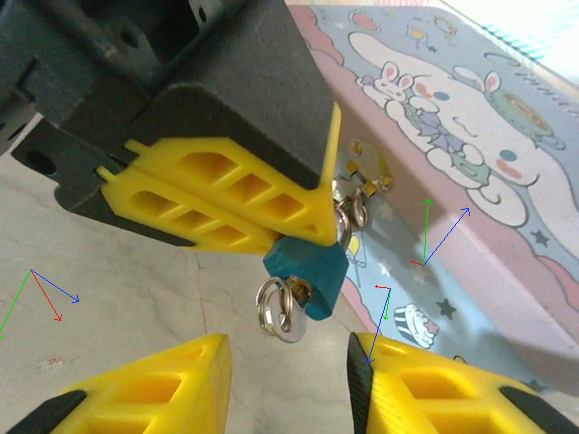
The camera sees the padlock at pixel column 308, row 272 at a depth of 9 centimetres.
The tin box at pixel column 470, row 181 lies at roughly 11 centimetres from the camera.
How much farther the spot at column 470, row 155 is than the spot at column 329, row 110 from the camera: 3 centimetres.
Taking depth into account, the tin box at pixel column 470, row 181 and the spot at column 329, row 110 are 5 centimetres apart.
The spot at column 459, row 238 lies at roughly 10 centimetres from the camera.
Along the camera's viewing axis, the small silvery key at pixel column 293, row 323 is 9 centimetres out.
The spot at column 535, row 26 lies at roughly 43 centimetres from the camera.
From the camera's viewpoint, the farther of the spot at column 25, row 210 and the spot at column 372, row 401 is the spot at column 25, row 210.
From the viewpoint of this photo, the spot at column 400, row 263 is 13 centimetres away.
